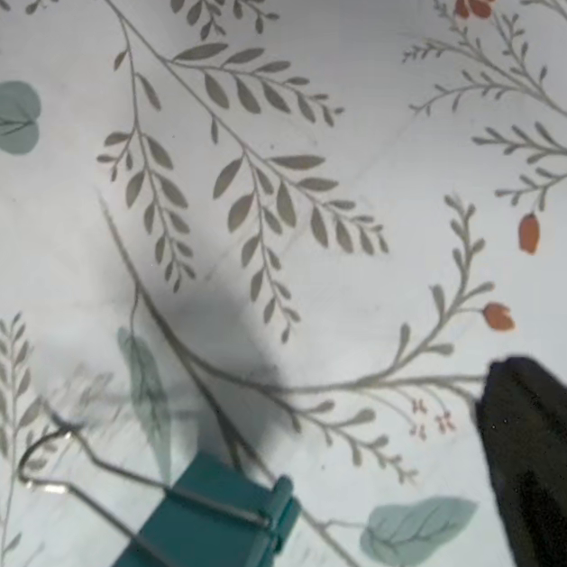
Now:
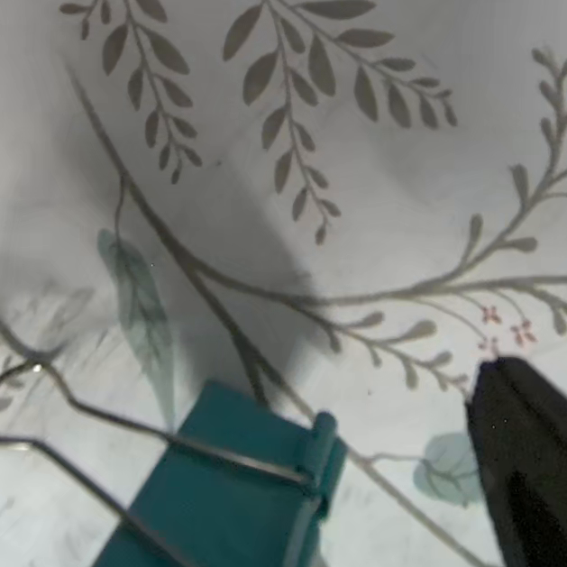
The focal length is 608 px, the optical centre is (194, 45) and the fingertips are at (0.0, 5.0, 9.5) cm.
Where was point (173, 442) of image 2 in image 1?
[169, 492]
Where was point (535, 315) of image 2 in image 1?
[454, 407]
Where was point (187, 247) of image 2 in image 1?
[183, 343]
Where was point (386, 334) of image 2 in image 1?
[336, 419]
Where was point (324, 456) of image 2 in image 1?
[280, 506]
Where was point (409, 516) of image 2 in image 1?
out of view
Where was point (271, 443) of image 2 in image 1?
[242, 496]
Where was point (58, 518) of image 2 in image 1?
[77, 564]
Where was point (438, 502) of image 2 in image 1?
[380, 565]
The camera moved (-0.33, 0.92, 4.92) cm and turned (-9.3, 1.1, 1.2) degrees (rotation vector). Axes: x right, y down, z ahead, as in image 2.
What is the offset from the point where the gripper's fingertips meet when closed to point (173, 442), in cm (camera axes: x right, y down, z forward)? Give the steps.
In image 1: (169, 492)
Lens distortion: small, but non-square pixels can throw off triangulation
Depth by eye ≈ 9.9 cm
Right of the camera ≈ -0.3 cm
Down from the camera ≈ 6.1 cm
Offset = (right, down, depth) − fingertips = (-0.3, 6.1, 9.9) − (0.0, 5.0, 9.5) = (-0.3, 1.1, 0.4) cm
Between the fingers? maybe
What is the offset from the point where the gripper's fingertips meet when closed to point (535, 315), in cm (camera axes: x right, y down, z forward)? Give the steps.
In image 1: (454, 407)
Lens distortion: small
Corrected for the turn = (454, 407) rotated by (9.3, -1.1, -1.2) degrees = (427, 277)
Shift in x = 427 − 535 = -108 px
Pixels from centre = 427 − 194 = 233 px
Depth = (focal length × move right − pixels from centre × move ahead) ÷ shift = (608 × (-0.33) − 233 × 4.92) ÷ (-108) = (-200.64 − 1146.36) ÷ (-108) = -1347 ÷ (-108) = 12.5 cm
Right of the camera ≈ 7.0 cm
Down from the camera ≈ 5.2 cm
Offset = (right, down, depth) − fingertips = (7.0, 5.2, 12.5) − (0.0, 5.0, 9.5) = (7.0, 0.2, 3.0) cm
Between the fingers? no
